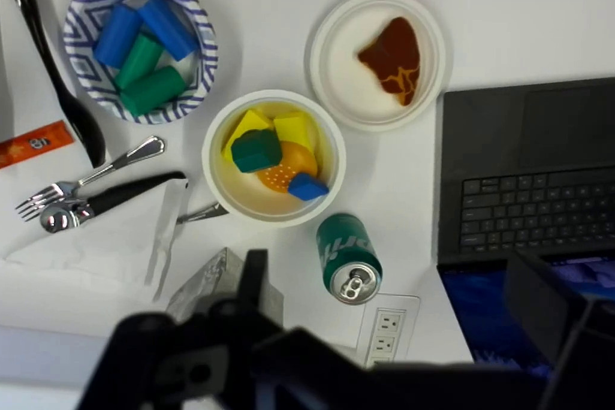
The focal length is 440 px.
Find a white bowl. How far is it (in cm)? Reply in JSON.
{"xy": [214, 180], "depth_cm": 48.6}
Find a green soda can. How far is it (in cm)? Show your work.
Pixel: (343, 239)
Edges: (321, 270), (373, 248)
Size in the image = sqrt((373 - 321)**2 + (270 - 248)**2) = 56 px
True size ~ 6.3 cm
Depth = focal length * true size / size in the image = 440 * 6.3 / 56 = 49.5 cm
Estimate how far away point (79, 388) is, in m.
0.663
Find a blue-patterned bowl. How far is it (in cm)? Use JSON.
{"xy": [207, 66], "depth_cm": 45.3}
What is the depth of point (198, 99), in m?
0.466
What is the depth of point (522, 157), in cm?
54.9
